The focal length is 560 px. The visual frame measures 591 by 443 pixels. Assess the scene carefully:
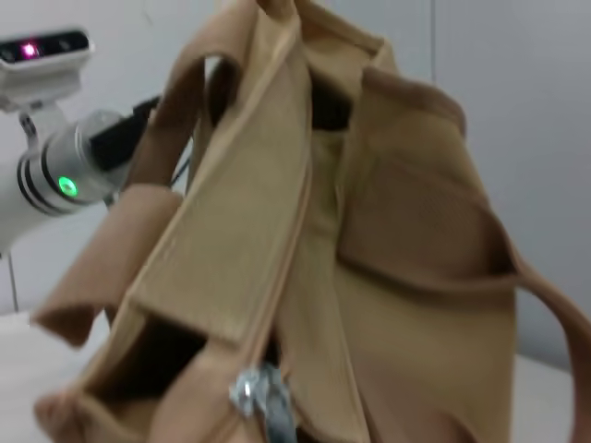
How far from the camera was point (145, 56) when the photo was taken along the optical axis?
35.00 inches

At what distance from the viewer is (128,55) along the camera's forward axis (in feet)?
2.872

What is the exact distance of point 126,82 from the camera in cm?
87.8

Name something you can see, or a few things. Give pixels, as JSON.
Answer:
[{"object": "bag", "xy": [305, 250]}]

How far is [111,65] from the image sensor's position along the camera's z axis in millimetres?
862

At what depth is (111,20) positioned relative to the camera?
2.800ft

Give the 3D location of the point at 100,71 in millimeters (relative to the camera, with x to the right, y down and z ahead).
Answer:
(-305, -230, 854)

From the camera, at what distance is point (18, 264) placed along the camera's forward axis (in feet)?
2.707

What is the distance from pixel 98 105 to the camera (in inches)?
33.83

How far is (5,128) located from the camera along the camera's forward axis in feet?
2.574
